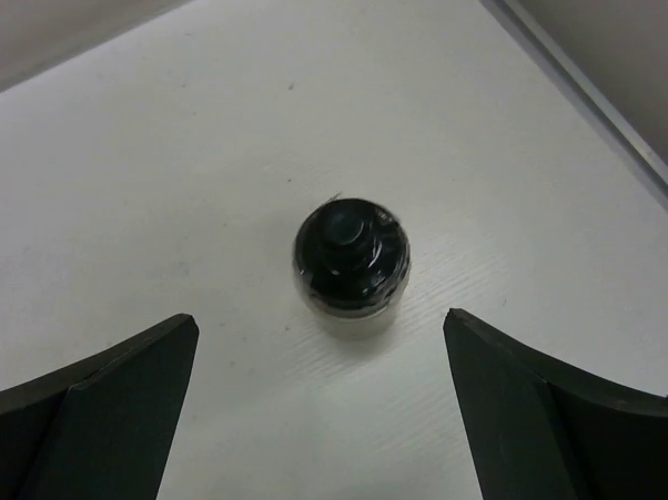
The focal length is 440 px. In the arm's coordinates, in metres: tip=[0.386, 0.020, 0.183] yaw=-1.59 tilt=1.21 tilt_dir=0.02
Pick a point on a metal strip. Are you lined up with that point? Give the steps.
Metal strip: pixel (598, 95)
Where the gripper would land if lowered straight down: (352, 371)
Error right in the picture ≈ 0.211 m
Error up in the picture ≈ 0.218 m
Picture right, in the arm's axes = (cos(yaw), sin(yaw)) = (cos(-1.59), sin(-1.59)) = (-0.019, -1.000)
Picture up, in the arm's axes = (-sin(yaw), cos(yaw)) = (1.000, -0.019)
Move = error right * picture right + error up * picture up = 0.211 * (-0.019, -1.000) + 0.218 * (1.000, -0.019) = (0.214, -0.215) m
New position = tip + move = (0.386, 0.020) + (0.214, -0.215) = (0.600, -0.195) m
Length of the move = sqrt(0.214^2 + (-0.215)^2) = 0.303 m
Lined up (within 0.02 m)? 0.303 >= 0.02, so no
